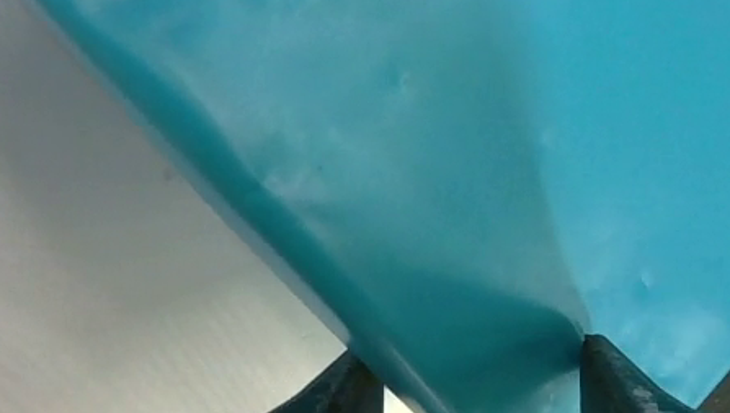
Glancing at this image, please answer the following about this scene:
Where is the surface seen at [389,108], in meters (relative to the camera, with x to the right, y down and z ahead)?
(0.004, -0.015, 0.115)

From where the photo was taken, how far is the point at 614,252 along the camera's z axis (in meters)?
0.135

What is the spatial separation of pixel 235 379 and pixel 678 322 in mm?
105

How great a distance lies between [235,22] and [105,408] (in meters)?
0.100

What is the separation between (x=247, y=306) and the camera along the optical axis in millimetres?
173

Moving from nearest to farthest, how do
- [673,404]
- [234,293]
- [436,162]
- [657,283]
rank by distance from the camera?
[673,404]
[436,162]
[657,283]
[234,293]

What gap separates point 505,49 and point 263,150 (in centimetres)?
4.6

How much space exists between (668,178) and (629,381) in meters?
0.053

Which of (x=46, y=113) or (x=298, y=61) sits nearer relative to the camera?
(x=298, y=61)

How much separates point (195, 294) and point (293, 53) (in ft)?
0.251

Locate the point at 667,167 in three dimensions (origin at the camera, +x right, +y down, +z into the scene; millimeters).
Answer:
(62, -8, 138)

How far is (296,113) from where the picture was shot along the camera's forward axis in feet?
0.359

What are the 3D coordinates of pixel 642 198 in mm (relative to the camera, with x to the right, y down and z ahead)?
(56, -2, 136)

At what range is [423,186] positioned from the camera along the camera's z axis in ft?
0.386

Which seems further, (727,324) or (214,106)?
(727,324)

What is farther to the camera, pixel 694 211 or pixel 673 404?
pixel 694 211

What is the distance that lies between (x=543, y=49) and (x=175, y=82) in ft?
0.204

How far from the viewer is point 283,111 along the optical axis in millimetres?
109

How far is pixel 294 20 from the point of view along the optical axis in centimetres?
10.9

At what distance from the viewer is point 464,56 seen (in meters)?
0.120

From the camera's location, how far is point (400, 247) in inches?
4.60

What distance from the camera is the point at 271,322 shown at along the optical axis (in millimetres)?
177

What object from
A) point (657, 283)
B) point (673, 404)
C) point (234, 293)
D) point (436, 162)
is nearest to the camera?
point (673, 404)
